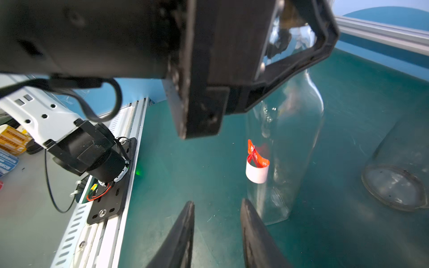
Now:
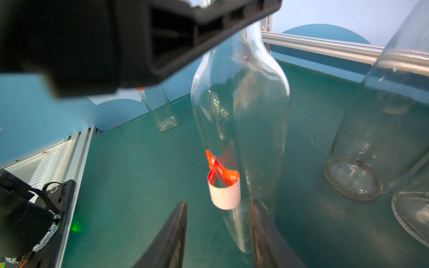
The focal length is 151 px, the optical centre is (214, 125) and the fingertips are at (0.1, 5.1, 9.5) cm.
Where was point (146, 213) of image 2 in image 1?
[189, 174]
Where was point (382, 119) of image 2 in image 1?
out of view
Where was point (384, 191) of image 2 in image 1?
[427, 206]
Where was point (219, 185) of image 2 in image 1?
[253, 165]
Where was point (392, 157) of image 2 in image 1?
out of view
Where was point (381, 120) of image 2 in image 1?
out of view
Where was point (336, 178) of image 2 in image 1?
[373, 183]
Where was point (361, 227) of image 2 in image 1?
[390, 232]
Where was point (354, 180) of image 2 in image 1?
[394, 188]
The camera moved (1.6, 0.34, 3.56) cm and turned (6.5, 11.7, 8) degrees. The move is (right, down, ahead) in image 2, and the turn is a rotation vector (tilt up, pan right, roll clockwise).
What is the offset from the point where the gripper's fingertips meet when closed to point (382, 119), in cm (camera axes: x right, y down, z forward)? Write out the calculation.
In image 1: out of view, so can't triangulate
Estimated depth ~ 16.7 cm
Right of the camera ~ 18.6 cm
Down from the camera ~ -0.5 cm
Offset = (right, down, depth) - fingertips = (18.6, -0.5, 16.7) - (0.1, 5.1, 9.5) = (18.5, -5.6, 7.2) cm
Would the fingertips close on that exact spot? no
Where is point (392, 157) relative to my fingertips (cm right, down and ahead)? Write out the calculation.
In image 1: out of view, so can't triangulate
Estimated depth ~ 16.8 cm
Right of the camera ~ 19.9 cm
Down from the camera ~ 3.4 cm
Offset = (right, down, depth) - fingertips = (19.9, 3.4, 16.8) - (0.1, 5.1, 9.5) = (19.8, -1.7, 7.3) cm
Would the fingertips close on that exact spot? no
